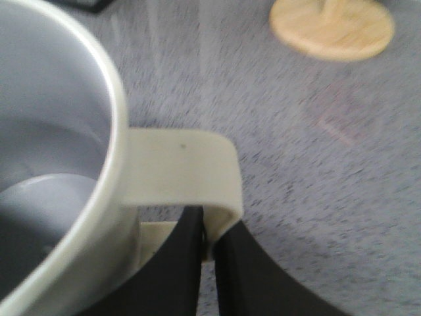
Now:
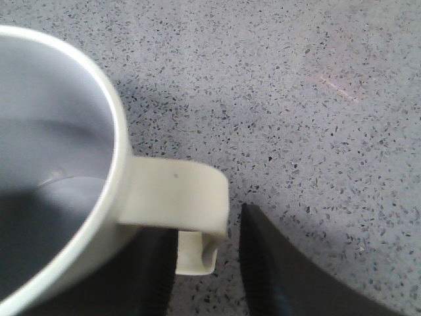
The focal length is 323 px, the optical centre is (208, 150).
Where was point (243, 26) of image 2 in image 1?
[250, 82]
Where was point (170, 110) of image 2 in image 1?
hidden
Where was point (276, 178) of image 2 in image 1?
[275, 195]
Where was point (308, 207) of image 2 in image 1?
[299, 217]
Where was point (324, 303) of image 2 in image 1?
on the gripper
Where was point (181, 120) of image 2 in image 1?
hidden
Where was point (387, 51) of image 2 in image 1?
[366, 102]
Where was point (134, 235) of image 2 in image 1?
on the gripper
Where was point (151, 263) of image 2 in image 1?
on the gripper
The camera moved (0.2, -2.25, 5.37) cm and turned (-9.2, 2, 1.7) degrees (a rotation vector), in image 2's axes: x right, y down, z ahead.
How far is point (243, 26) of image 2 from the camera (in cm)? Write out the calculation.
In image 1: (250, 82)
Lens distortion: small
Corrected for the turn = (250, 82) rotated by (9.2, -2, -1.7) degrees = (237, 25)
Shift in x = 237 - 243 = -6 px, too small to triangulate
Estimated depth ~ 24.4 cm
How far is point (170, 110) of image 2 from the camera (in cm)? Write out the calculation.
In image 1: hidden, so can't triangulate
Estimated depth ~ 20.4 cm
